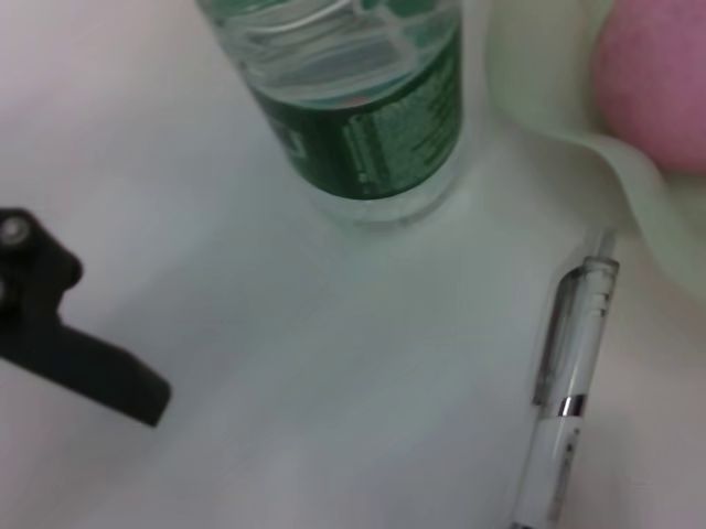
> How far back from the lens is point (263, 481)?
Its depth is about 8.3 in.
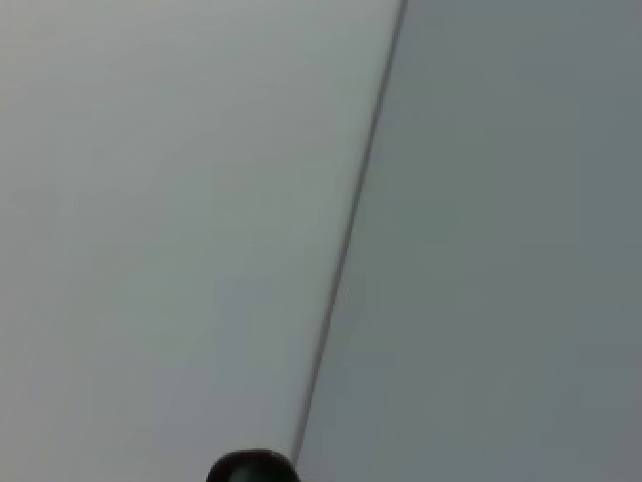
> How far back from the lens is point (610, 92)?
Its depth is about 29.2 in.
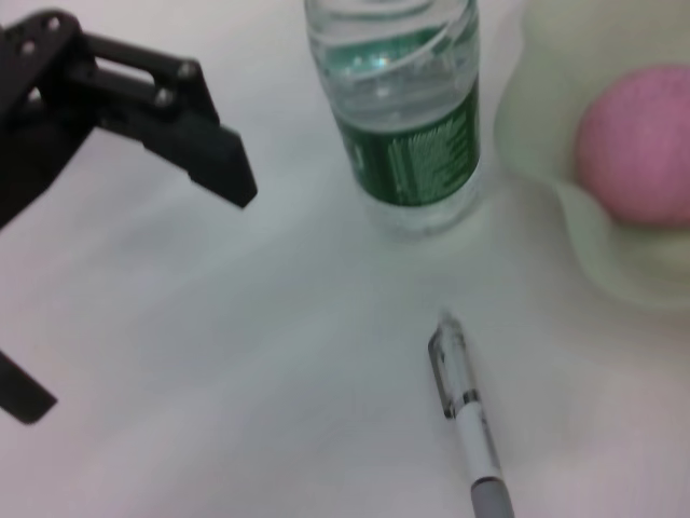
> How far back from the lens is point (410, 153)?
Its depth is about 9.8 in.
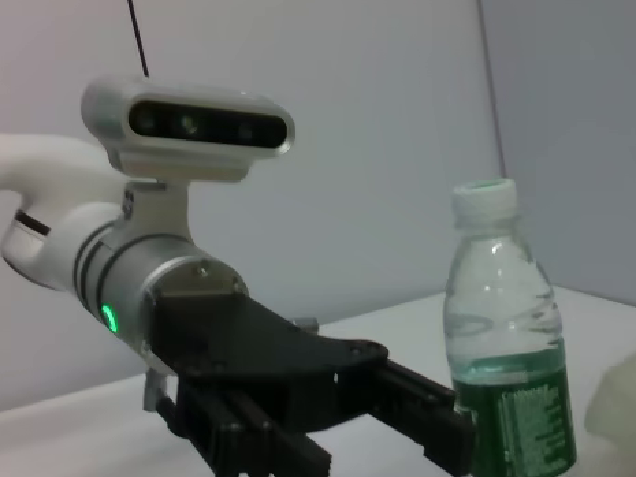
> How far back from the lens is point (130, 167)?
Its depth is about 15.3 in.
